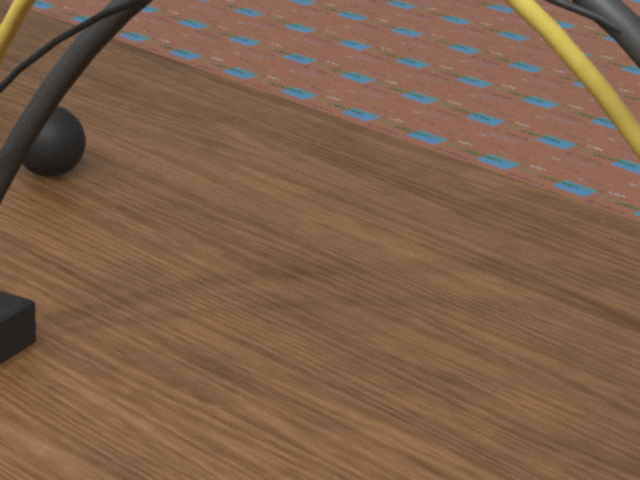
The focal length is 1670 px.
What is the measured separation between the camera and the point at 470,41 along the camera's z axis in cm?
432.5

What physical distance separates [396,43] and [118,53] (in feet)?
9.34

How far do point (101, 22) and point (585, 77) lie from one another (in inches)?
11.00

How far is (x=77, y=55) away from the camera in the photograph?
2.774ft

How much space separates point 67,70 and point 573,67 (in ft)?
0.98

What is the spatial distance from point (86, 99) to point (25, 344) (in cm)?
45.4

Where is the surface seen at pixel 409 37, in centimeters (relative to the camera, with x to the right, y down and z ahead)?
(23.2, -52.4, 433.7)

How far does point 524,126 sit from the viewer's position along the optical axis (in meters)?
3.71

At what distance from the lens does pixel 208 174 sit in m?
1.21

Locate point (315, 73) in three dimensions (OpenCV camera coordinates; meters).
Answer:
(-0.011, -0.399, 4.011)

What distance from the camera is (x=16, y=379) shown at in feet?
2.97

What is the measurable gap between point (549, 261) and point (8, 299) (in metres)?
0.36

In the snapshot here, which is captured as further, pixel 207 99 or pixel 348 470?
pixel 207 99

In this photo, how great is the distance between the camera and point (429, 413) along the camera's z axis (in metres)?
0.89

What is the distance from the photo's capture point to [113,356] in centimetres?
93.4

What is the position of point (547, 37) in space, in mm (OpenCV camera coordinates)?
(89, -79, 657)

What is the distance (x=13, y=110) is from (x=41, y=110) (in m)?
0.47

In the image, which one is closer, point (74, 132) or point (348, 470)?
point (348, 470)

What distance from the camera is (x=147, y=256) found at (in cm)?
106.5

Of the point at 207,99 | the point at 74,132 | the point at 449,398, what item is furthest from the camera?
the point at 207,99

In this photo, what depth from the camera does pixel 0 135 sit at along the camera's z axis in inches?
49.84

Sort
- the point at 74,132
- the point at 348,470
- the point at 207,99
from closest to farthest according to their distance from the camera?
the point at 348,470 → the point at 74,132 → the point at 207,99
